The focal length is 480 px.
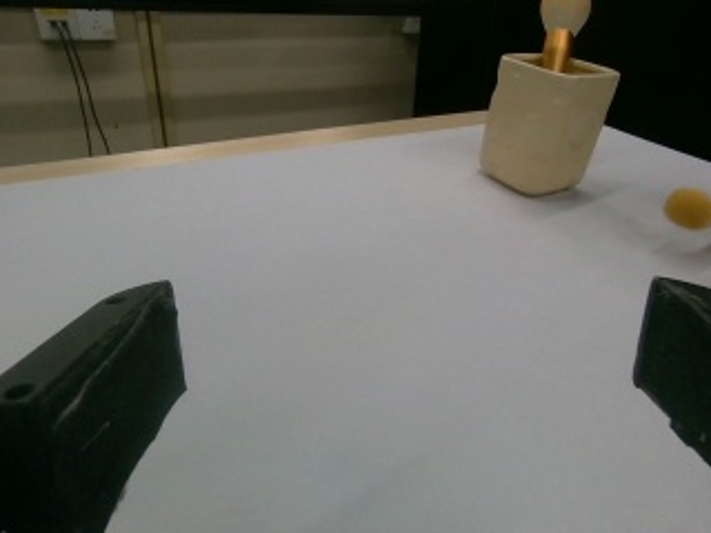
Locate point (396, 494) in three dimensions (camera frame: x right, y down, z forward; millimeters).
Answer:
(16, 90, 190)

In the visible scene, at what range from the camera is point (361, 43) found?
1704 millimetres

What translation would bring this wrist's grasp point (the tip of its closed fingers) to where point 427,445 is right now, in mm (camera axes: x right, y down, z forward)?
(21, 71, 97)

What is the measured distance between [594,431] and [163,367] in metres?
0.21

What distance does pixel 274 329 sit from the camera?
0.27 m

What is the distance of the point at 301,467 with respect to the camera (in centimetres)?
19.7

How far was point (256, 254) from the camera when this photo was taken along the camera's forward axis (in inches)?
12.79

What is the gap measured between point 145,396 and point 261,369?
163mm

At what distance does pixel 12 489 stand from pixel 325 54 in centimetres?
176.1

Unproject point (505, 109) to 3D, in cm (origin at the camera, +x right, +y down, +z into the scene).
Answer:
(13.3, -13.9, 42.6)

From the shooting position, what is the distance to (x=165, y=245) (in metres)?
0.33

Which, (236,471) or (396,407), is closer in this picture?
(236,471)

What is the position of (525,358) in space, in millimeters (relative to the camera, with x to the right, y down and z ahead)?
(92, 50, 261)

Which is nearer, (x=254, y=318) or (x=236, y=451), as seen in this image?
(x=236, y=451)

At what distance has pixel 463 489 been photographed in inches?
7.62

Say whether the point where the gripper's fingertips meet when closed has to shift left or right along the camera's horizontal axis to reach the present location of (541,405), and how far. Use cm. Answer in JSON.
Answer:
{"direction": "right", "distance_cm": 8.0}

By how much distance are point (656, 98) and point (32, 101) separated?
1467 mm

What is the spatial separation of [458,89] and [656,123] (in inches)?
23.13

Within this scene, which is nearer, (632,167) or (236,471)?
(236,471)

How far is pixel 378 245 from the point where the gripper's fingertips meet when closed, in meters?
0.23

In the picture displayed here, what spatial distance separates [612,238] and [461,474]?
0.887 ft

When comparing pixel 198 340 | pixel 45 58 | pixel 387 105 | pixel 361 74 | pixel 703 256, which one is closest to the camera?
pixel 198 340

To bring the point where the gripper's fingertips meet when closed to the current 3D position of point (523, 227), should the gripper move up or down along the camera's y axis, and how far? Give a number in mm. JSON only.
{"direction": "up", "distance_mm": 39}

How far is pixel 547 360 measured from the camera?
26.1 centimetres

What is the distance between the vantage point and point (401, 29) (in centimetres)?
177.0

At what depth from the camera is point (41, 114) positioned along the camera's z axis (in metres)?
1.25

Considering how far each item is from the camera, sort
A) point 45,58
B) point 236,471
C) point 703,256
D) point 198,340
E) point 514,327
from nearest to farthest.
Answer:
point 236,471 < point 198,340 < point 514,327 < point 703,256 < point 45,58
